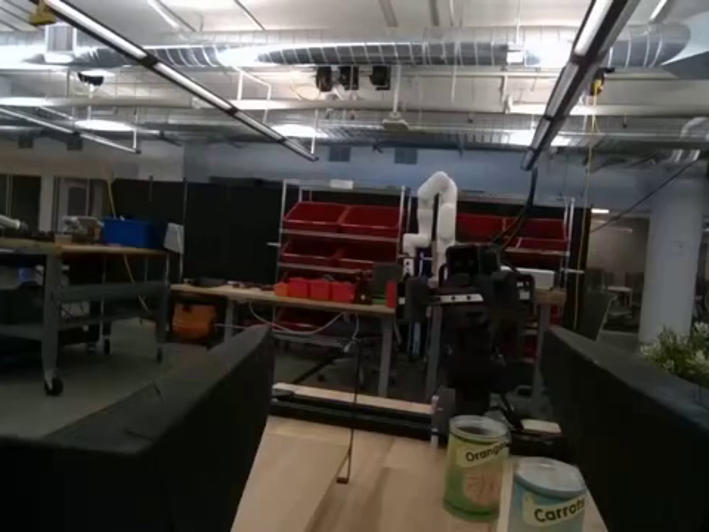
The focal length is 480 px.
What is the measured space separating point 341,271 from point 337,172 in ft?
6.162

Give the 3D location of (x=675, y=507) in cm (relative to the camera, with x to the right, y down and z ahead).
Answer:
(4.6, 3.5, 6.5)

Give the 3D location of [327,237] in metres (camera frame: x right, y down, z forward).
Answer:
(-0.193, -0.209, 3.506)

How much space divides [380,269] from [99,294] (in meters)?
1.962

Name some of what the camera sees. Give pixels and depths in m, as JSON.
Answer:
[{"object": "workbench", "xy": [62, 266], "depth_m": 3.381}]

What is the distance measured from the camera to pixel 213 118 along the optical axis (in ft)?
15.845

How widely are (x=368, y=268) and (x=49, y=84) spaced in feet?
12.133

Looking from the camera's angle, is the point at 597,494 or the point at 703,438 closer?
the point at 703,438

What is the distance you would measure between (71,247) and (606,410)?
3700 millimetres

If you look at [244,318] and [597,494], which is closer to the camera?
[597,494]

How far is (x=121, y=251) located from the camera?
346.2 centimetres

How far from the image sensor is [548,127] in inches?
153.24

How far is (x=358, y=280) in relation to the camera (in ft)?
10.605

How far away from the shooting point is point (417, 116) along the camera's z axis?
4.660 meters

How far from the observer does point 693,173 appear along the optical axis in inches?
174.69

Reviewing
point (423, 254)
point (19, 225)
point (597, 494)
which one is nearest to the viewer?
point (597, 494)

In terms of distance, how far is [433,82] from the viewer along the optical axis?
4.232 m

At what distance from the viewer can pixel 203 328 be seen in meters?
4.102
